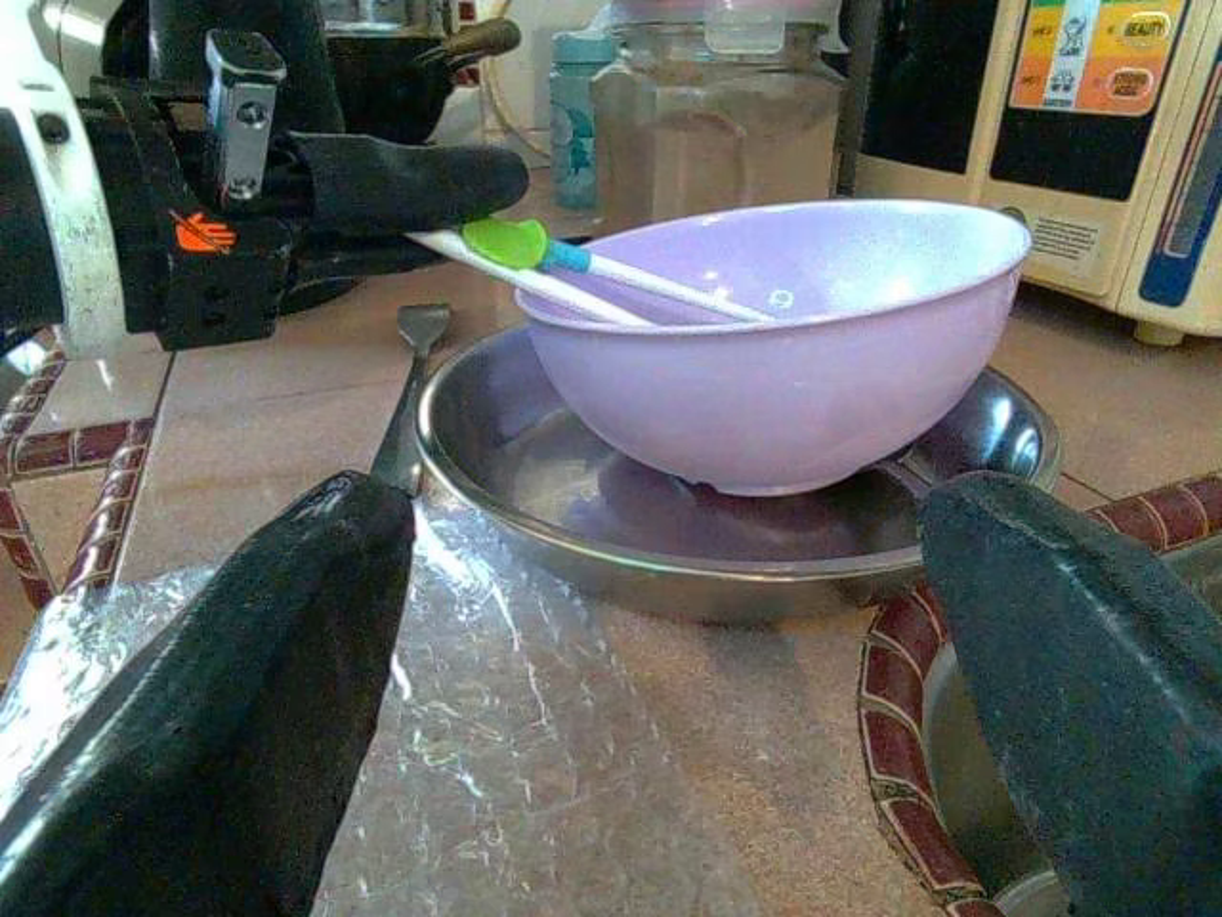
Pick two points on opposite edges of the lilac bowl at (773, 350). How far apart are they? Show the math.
Physical span ≈ 11.4 cm
Endpoints: (546, 373), (1000, 328)
Apparent span = √((1000 - 546)² + (373 - 328)²) = 456 px
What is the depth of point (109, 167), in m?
0.157
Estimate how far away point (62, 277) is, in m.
0.155
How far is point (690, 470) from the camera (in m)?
0.204
